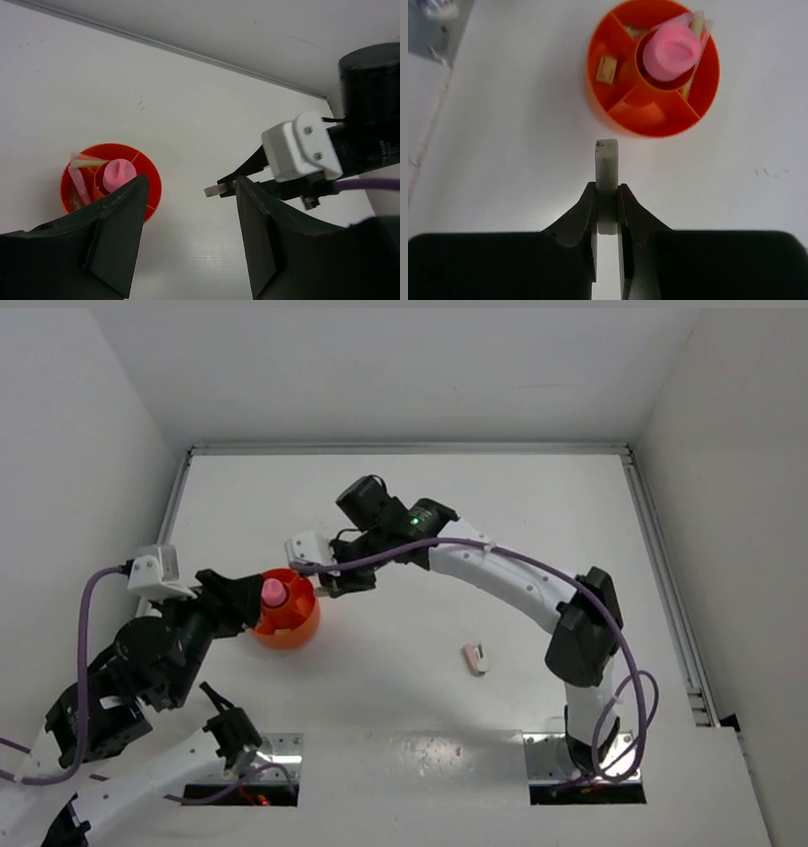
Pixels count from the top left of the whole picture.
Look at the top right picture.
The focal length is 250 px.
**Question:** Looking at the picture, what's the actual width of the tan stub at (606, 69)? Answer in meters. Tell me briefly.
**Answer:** I'd say 0.020 m.

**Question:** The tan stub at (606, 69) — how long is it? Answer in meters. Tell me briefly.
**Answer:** About 0.033 m, I think.

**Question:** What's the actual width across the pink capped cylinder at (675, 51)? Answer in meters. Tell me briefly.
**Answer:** Roughly 0.041 m.

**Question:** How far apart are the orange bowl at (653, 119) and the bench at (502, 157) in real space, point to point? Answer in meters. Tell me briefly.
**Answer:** About 0.203 m.

